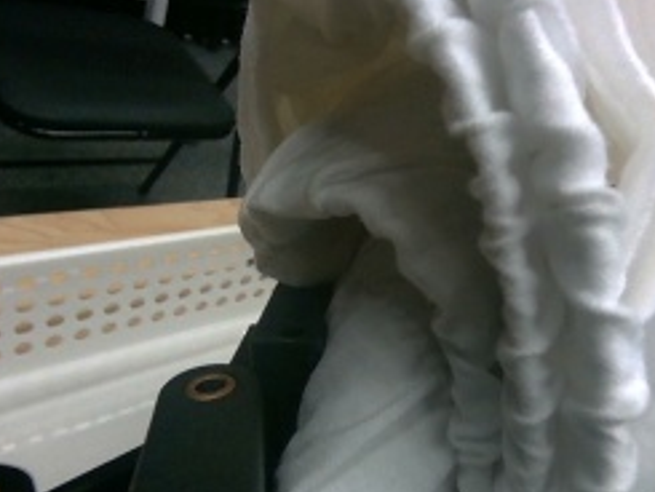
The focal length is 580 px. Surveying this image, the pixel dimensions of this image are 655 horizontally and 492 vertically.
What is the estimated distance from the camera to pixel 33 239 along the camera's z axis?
417mm

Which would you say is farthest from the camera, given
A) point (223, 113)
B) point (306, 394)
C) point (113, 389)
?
point (223, 113)

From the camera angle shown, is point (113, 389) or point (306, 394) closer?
point (306, 394)

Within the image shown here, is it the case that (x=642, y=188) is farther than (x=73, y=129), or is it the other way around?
(x=73, y=129)

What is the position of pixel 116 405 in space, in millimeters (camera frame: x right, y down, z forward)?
(-118, 91, 339)

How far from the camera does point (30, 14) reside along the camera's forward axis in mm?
1041

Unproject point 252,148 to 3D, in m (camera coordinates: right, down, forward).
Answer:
(-0.012, -0.015, 0.095)

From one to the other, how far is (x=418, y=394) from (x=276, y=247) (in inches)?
1.28

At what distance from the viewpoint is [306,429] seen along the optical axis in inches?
2.86

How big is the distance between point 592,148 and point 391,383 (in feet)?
0.121

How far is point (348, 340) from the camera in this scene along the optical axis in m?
0.078

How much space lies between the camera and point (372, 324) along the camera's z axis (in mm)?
77

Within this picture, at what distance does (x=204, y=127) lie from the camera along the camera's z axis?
98.1cm

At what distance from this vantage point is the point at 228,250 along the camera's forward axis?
14.75 inches

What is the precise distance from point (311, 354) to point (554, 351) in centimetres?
3.4

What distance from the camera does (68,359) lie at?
34.7cm

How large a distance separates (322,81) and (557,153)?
0.123 feet

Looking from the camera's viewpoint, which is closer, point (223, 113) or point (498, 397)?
point (498, 397)

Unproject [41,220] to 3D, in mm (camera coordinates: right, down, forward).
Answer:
(-201, -17, 435)

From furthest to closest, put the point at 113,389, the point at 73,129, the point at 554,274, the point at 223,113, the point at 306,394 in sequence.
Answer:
the point at 223,113, the point at 73,129, the point at 113,389, the point at 306,394, the point at 554,274

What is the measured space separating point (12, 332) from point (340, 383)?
0.950ft

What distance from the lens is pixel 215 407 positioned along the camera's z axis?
0.070 meters
